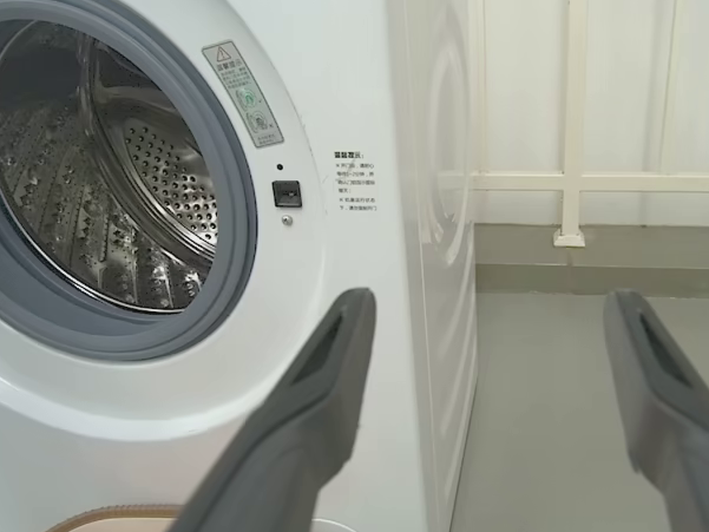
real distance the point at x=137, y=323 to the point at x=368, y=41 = 387 millimetres
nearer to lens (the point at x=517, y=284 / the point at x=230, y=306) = the point at x=230, y=306
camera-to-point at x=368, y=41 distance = 382 millimetres
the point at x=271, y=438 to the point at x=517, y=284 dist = 1173 millimetres
